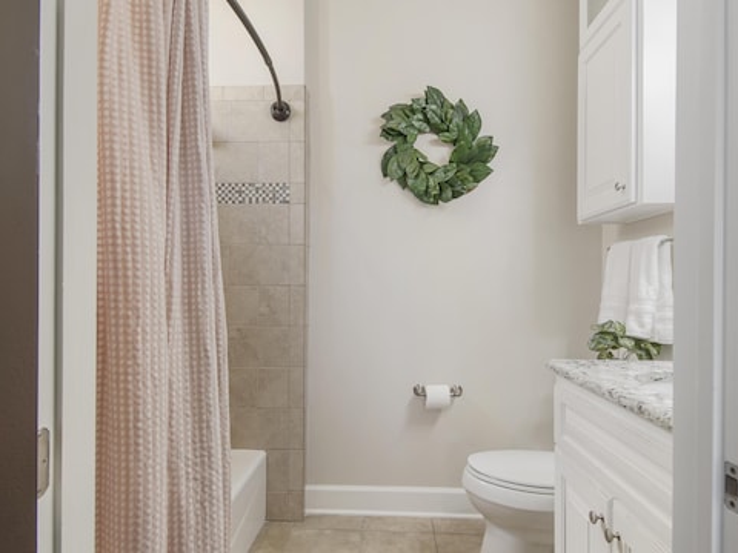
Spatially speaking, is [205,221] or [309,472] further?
[309,472]

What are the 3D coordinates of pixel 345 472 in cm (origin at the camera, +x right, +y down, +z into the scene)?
(-12, 95, 249)

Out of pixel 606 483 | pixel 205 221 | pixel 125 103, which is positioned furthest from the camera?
pixel 606 483

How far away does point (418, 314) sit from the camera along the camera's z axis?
97.9 inches

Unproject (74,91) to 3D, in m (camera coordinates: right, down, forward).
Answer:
(-0.31, -0.19, 0.53)

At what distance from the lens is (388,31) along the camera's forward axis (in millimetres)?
2485

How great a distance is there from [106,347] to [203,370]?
218 mm

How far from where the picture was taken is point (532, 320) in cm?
246

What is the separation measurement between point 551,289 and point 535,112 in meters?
0.86

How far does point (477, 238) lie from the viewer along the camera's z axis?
247 cm

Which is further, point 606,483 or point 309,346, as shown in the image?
point 309,346

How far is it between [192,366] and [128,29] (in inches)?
22.7

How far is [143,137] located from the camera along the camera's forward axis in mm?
807

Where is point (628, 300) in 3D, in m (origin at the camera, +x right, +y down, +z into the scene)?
(0.94, 0.09, 1.86)

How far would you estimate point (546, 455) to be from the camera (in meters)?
2.08

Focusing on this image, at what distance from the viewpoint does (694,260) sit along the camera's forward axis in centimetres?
59

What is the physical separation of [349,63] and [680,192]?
2136mm

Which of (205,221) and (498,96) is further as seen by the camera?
(498,96)

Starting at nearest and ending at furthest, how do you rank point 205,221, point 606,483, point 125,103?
point 125,103
point 205,221
point 606,483

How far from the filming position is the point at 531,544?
185 cm

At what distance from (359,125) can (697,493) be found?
218 cm

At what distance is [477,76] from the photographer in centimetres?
248

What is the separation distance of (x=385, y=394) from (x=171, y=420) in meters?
1.69
